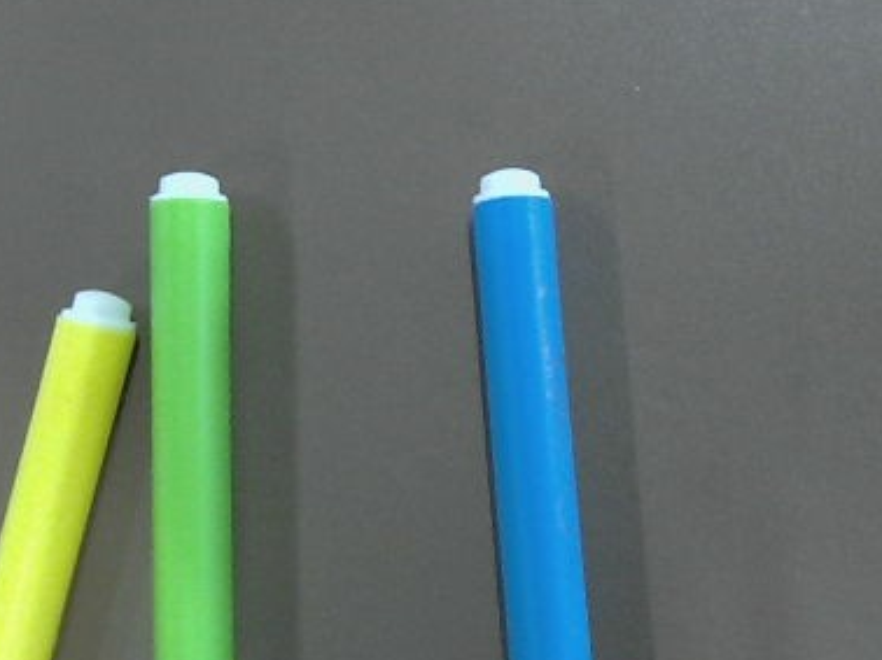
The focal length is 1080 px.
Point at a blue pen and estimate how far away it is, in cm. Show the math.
Location: (544, 598)
Endpoints: (496, 492), (575, 485)
Size in the image = sqrt((575 - 496)**2 + (492 - 485)**2) = 79 px
Real size ~ 1.5 cm
Distance = focal length * real size / size in the image = 1080 * 1.5 / 79 = 20.5 cm
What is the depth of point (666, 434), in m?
0.213
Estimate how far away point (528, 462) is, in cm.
20.2
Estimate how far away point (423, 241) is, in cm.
22.2
